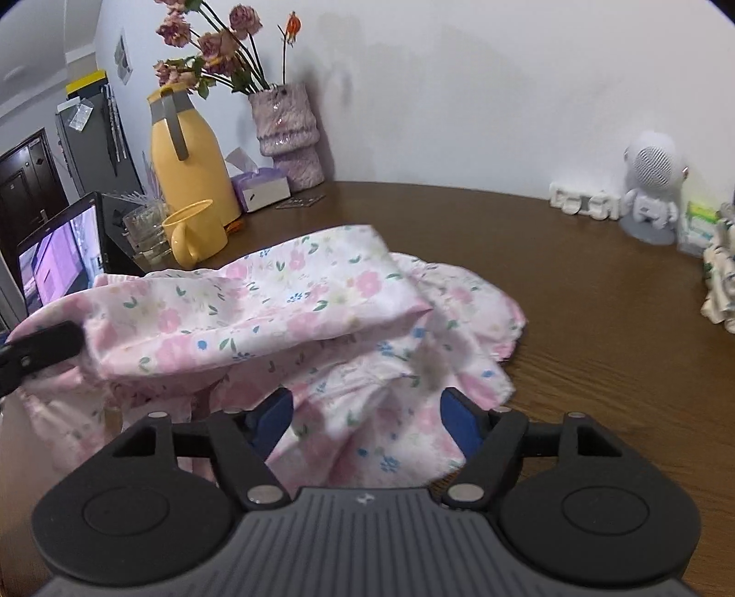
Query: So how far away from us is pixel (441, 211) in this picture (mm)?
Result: Approximately 459 millimeters.
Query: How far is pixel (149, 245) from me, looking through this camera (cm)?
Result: Approximately 54.4 centimeters.
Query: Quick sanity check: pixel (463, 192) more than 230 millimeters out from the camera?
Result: Yes.
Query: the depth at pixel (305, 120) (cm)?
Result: Approximately 62.5 centimeters.
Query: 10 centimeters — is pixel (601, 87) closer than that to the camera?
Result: No.
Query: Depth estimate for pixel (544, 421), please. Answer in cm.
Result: Approximately 17.7 centimeters.
